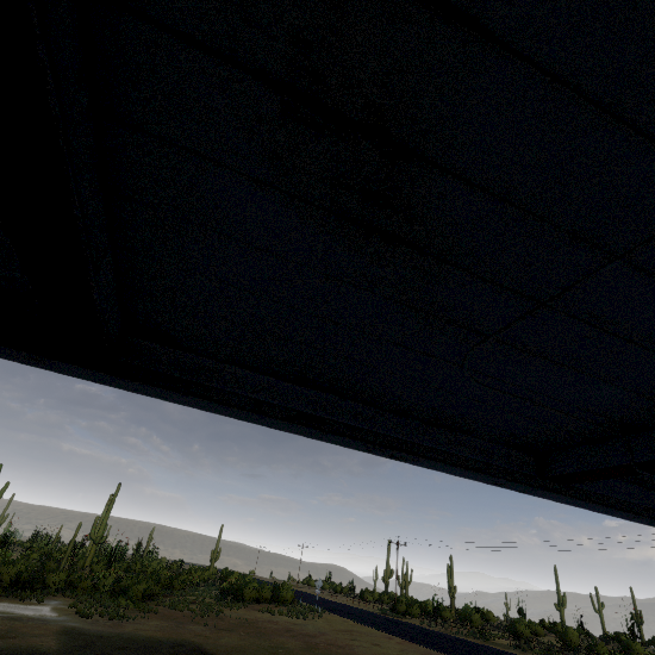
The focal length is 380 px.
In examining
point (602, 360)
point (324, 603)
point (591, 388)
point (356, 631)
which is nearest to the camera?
point (602, 360)

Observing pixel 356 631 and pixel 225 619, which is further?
pixel 356 631

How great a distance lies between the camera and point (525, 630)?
36265mm

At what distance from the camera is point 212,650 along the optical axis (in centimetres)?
1591

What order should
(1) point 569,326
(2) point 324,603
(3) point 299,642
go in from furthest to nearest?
(2) point 324,603 → (3) point 299,642 → (1) point 569,326

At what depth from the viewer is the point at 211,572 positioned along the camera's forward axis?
57165 mm

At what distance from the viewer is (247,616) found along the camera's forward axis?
27.4 m

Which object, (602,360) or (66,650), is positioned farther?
(66,650)

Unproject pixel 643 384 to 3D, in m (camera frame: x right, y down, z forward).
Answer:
(1.74, 0.32, 2.07)

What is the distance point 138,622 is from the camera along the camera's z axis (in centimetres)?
2012

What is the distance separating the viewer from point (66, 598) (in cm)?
2524

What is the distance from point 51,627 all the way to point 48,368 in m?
20.4

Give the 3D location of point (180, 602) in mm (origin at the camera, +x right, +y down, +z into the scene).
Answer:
(-10652, 20032, 27588)

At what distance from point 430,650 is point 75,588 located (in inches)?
972

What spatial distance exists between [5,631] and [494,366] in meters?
20.7

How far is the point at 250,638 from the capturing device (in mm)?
19462

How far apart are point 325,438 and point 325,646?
2364cm

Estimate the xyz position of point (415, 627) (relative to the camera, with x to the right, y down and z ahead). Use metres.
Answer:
(8.15, 27.88, 34.96)

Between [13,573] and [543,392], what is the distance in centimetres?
3182

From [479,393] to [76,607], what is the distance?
29.0 meters

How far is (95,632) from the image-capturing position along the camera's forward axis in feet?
52.3

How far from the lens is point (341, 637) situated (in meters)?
23.4

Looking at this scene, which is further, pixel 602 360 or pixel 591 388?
pixel 591 388
